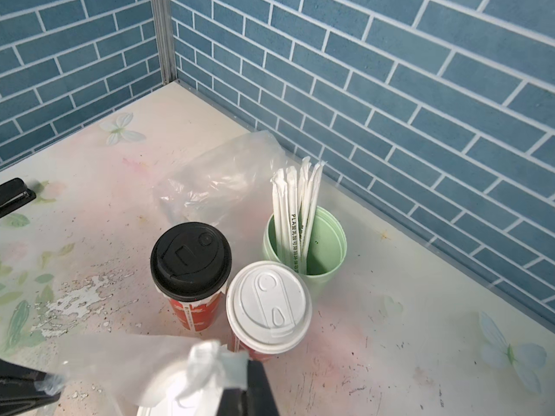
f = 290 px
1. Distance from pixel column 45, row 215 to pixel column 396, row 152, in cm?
About 66.0 cm.
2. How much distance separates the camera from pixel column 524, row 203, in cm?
About 50.1 cm.
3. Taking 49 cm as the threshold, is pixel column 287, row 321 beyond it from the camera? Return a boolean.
False
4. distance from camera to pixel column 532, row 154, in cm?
About 46.0 cm.
